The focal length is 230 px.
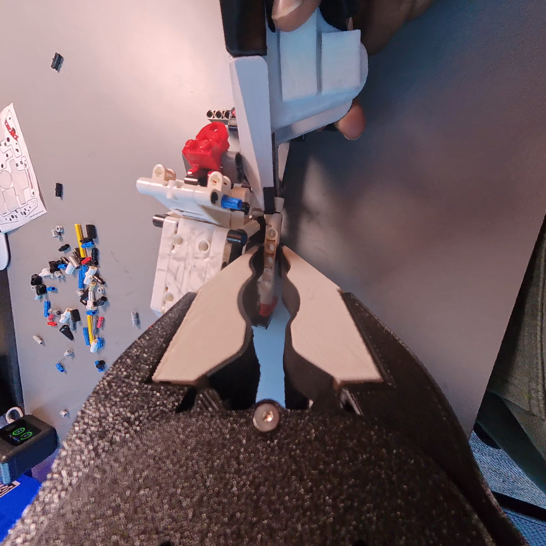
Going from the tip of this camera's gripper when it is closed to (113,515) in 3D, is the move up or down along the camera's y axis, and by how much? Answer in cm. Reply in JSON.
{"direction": "down", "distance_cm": 5.6}

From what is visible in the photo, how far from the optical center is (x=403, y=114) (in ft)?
0.490

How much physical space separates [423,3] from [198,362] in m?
0.189

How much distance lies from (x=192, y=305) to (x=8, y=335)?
1.610 ft

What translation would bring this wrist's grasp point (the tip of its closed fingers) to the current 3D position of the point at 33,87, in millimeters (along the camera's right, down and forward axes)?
(-275, -198, 110)

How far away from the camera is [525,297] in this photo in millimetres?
145

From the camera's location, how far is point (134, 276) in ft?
0.838

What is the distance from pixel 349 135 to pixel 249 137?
0.068m

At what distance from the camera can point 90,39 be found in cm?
22.5

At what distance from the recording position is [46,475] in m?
0.396

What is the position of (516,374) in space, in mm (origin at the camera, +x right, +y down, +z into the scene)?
(163, 68, 154)

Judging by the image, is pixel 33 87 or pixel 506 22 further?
pixel 33 87

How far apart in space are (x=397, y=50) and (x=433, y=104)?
0.137 ft

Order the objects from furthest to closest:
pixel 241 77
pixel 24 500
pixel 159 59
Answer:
1. pixel 24 500
2. pixel 159 59
3. pixel 241 77

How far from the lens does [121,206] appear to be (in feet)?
0.807

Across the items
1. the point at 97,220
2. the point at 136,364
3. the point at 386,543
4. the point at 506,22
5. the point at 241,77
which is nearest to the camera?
the point at 386,543

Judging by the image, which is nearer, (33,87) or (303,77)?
(303,77)

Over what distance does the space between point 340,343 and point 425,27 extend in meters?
0.196

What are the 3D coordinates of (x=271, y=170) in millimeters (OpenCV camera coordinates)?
(-1, -52, 115)

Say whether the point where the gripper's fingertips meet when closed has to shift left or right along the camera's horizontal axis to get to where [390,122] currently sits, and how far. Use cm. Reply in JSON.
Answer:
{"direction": "right", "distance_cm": 7.8}

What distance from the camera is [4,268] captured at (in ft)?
1.108

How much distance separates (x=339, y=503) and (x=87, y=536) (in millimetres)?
42

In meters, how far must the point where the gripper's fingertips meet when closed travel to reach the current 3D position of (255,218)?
0.024

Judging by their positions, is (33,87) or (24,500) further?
(24,500)

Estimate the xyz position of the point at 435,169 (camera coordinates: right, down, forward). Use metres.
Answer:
(0.105, -0.067, 0.148)

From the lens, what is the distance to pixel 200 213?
0.116 meters

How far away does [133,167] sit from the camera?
0.232 m
